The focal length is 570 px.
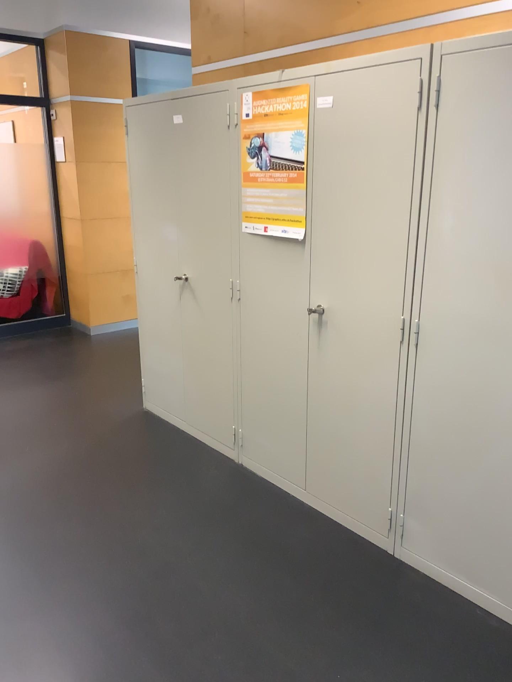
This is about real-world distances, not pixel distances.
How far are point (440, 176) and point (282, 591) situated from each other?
5.17ft

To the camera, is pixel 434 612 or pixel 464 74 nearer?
pixel 464 74

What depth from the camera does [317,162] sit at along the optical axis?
7.35 ft

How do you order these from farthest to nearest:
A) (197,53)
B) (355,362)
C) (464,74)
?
1. (197,53)
2. (355,362)
3. (464,74)

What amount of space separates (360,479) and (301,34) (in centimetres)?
216

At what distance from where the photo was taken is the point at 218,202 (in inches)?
109

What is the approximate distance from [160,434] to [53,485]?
71 cm

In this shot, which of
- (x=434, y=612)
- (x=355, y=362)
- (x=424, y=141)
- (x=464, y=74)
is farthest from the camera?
(x=355, y=362)

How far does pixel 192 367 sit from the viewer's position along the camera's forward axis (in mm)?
3248

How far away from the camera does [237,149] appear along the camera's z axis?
2.60 meters

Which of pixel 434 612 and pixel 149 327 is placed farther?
pixel 149 327

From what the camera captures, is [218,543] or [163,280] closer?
[218,543]

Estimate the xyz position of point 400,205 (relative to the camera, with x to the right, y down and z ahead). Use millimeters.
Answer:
(510, -451, 1997)

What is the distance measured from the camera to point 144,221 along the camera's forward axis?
3.35 metres

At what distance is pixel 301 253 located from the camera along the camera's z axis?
94.8 inches

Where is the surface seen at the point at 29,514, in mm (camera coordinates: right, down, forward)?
(-1033, 828, 2602)

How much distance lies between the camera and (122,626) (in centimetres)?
196

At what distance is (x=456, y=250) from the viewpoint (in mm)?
1855

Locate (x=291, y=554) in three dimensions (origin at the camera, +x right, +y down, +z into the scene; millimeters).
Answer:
(146, 902, 2322)

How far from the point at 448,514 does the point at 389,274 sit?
0.91 meters

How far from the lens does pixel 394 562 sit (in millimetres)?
2264

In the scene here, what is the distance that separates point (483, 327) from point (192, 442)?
6.30ft

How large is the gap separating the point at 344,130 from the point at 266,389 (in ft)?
4.06
